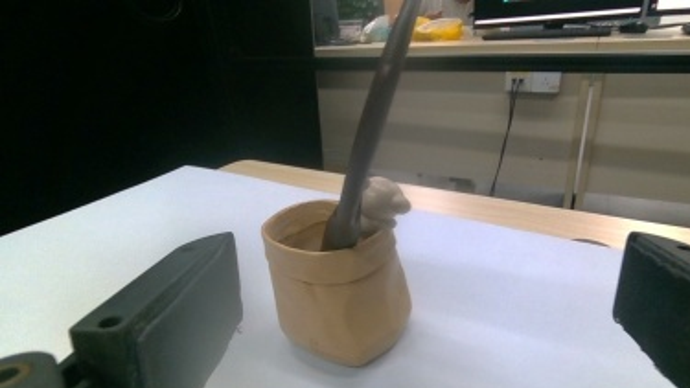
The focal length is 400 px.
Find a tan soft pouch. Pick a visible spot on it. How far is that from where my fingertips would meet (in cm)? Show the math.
Where the fingertips would meet: at (421, 243), depth: about 11.2 cm
Tan soft pouch: at (339, 289), depth: about 21.0 cm
Ahead = object depth - fingertip depth = 21.0 - 11.2 = 9.8 cm
Right of the fingertips: about -3.5 cm
Down from the fingertips: about 3.0 cm
Total distance = sqrt(ahead^2 + right^2 + down^2) = sqrt(9.8^2 + (-3.5)^2 + 3.0^2) = 10.8 cm
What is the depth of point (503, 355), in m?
0.233
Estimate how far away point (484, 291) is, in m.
0.288
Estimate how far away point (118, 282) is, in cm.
33.0
